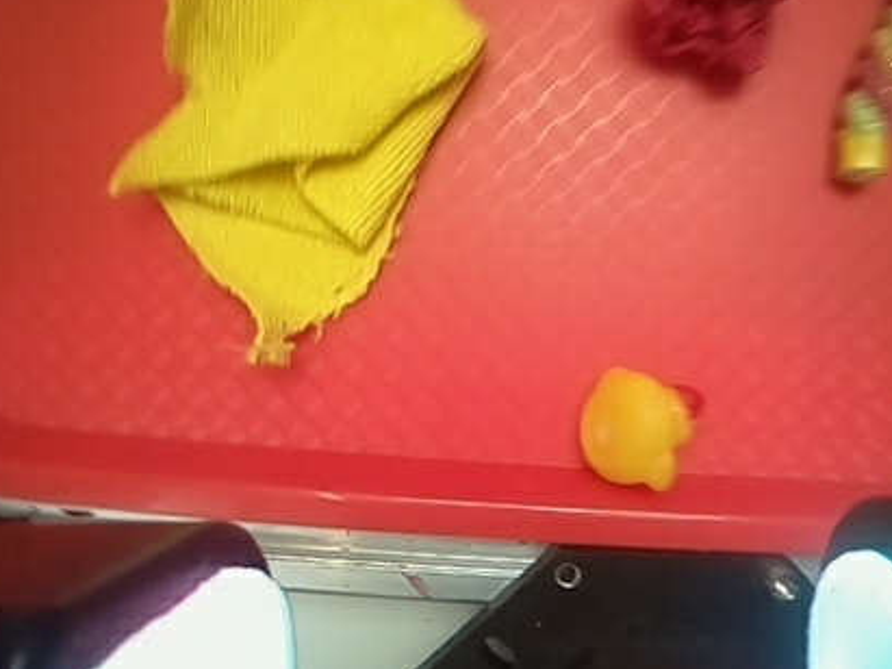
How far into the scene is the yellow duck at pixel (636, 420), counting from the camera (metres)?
0.193 m
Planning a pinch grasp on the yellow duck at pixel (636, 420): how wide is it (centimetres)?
2.9 cm
